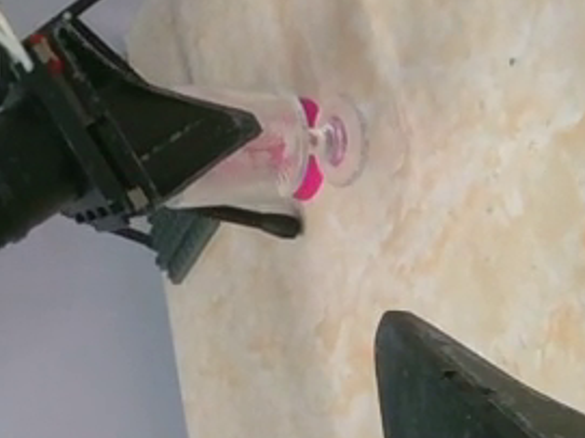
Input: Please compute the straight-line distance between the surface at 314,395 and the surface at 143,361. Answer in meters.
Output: 0.355 metres.
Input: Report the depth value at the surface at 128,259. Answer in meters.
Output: 1.042 metres.
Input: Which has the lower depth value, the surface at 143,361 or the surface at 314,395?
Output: The surface at 314,395.
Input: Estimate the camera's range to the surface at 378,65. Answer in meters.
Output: 0.604 metres.
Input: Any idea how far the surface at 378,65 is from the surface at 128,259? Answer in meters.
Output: 0.519 metres.
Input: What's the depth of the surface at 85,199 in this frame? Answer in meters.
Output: 0.445 metres.
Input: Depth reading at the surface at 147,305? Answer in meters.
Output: 1.032 metres.
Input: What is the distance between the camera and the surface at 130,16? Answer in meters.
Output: 1.045 metres.
